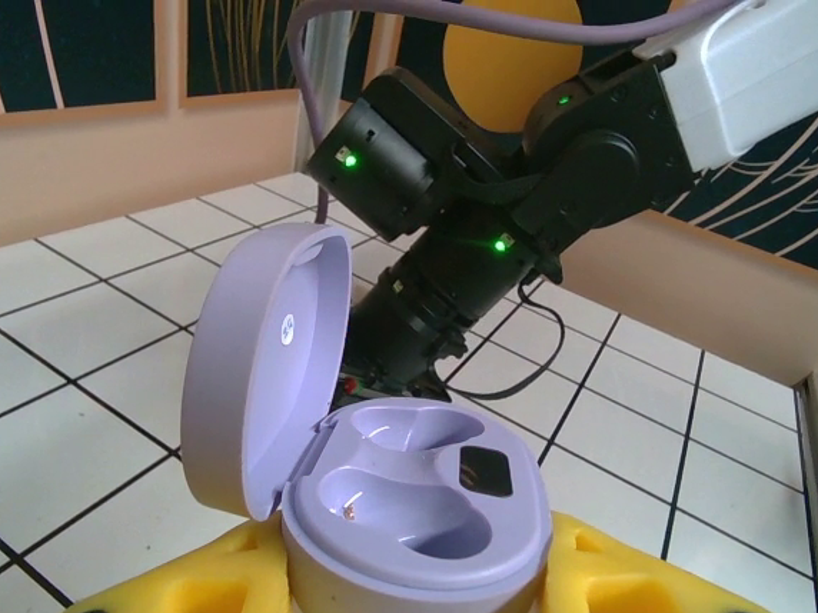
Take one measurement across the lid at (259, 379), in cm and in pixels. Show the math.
Physical size ≈ 4.0 cm
Edge pixels: (227, 509), (299, 223)
Size in pixels = √((299 - 227)² + (509 - 223)²) = 295 px
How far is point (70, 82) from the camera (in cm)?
51.5
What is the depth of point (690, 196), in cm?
65.7
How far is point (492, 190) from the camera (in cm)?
26.1
